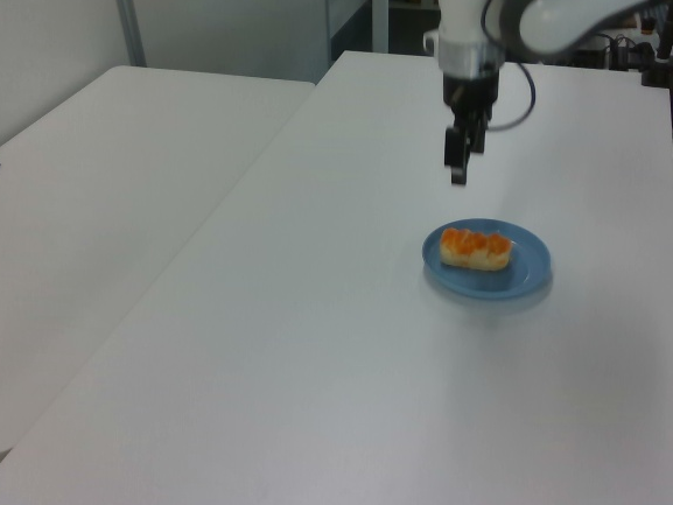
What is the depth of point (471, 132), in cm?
100.0
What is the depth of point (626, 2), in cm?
76.5
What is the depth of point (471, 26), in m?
0.892
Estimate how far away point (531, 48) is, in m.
0.805
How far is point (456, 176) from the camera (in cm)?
102.0
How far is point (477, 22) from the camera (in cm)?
88.8
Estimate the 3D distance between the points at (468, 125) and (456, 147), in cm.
3.7
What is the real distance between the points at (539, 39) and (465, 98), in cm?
17.6
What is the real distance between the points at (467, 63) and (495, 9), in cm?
7.3
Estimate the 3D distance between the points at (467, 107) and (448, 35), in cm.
10.5
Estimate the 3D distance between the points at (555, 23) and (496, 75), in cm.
17.6
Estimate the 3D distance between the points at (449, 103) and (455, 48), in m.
0.087
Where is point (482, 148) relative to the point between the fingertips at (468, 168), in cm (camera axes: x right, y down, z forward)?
2.6, -3.2, 1.9
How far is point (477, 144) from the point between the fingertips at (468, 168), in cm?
4.7
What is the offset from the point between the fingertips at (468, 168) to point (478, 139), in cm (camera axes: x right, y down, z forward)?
1.9, -4.6, 1.2
